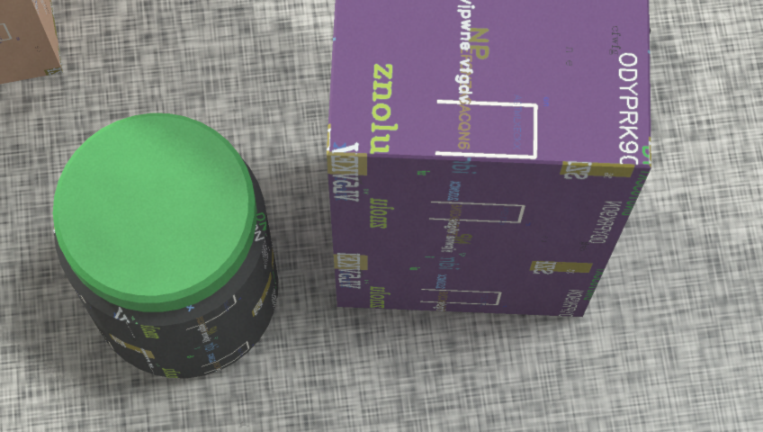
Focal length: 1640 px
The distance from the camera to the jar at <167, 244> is 548 mm.
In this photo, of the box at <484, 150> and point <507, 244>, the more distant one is point <507, 244>.
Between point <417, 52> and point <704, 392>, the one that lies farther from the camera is point <704, 392>.
